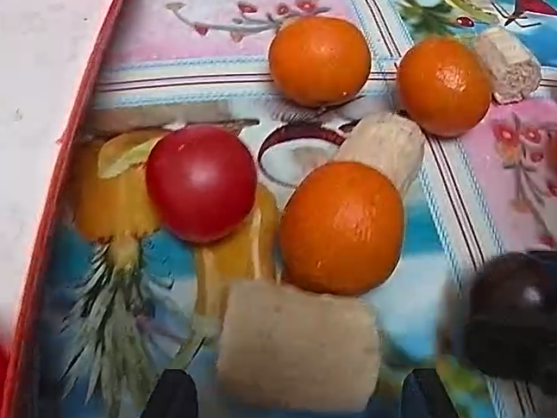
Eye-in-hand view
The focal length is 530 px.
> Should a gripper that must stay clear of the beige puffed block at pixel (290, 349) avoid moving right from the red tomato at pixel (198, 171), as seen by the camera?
yes
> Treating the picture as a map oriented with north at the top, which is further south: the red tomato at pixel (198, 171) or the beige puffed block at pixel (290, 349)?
the beige puffed block
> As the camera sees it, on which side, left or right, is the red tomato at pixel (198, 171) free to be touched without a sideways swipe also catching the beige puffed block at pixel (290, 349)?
left
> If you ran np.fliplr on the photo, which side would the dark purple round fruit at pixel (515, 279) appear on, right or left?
left
